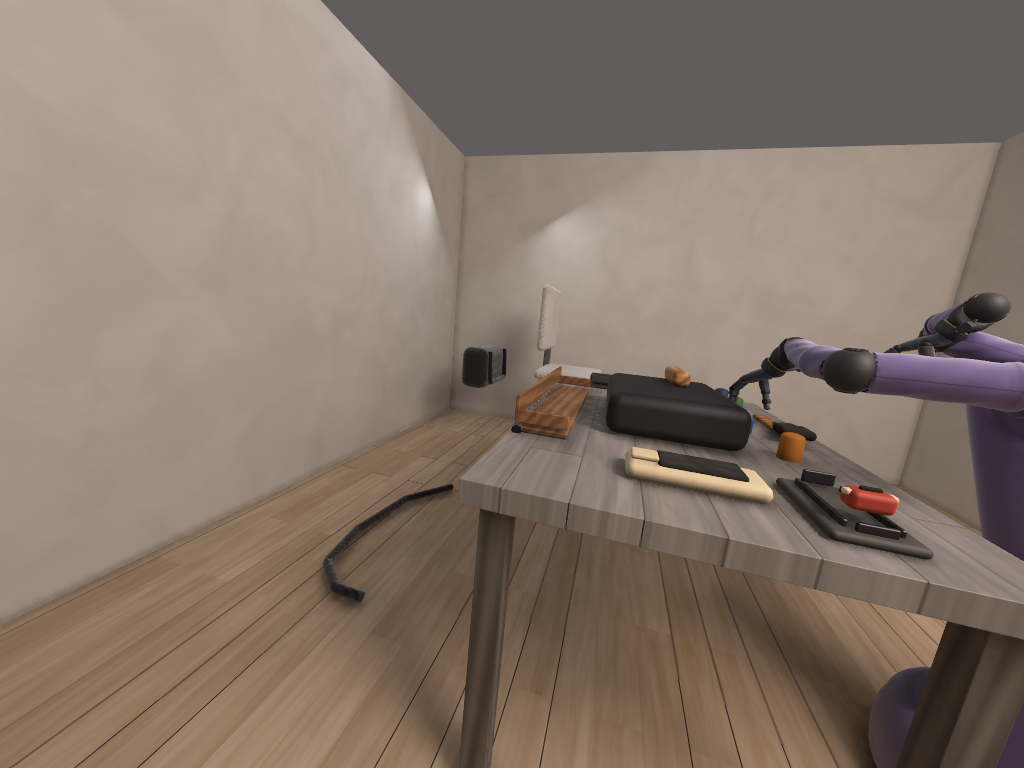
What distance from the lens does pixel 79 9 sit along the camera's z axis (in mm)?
1087

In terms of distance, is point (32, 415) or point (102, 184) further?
point (102, 184)

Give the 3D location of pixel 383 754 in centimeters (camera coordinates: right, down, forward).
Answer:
(-30.5, 87.9, 87.5)

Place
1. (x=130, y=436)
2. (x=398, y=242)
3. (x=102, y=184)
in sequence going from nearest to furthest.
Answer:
(x=102, y=184) < (x=130, y=436) < (x=398, y=242)

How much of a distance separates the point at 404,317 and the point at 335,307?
0.75 m

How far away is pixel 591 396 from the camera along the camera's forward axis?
1.52 metres

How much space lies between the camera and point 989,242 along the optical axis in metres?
2.49

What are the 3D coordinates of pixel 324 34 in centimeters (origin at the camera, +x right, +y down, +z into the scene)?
(-95.9, -178.7, 188.5)

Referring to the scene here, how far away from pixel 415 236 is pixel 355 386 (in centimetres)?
129.6

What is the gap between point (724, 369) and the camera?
3.18 metres

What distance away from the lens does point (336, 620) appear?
122.8cm

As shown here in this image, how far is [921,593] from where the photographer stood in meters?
0.49

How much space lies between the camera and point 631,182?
124.71 inches

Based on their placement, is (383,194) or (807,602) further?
(383,194)

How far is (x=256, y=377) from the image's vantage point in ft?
5.86

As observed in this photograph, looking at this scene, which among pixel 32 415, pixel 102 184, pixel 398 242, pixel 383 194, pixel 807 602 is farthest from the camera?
pixel 398 242

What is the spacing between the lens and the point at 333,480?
217.5cm

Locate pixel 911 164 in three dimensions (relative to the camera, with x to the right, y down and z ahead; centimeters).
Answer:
(286.8, -157.6, 264.7)

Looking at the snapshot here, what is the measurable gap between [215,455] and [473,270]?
105.06 inches

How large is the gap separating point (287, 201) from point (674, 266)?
9.347ft

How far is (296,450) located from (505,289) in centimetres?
232.1

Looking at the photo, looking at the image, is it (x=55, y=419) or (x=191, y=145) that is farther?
(x=191, y=145)

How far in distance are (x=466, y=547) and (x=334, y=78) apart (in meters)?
2.52
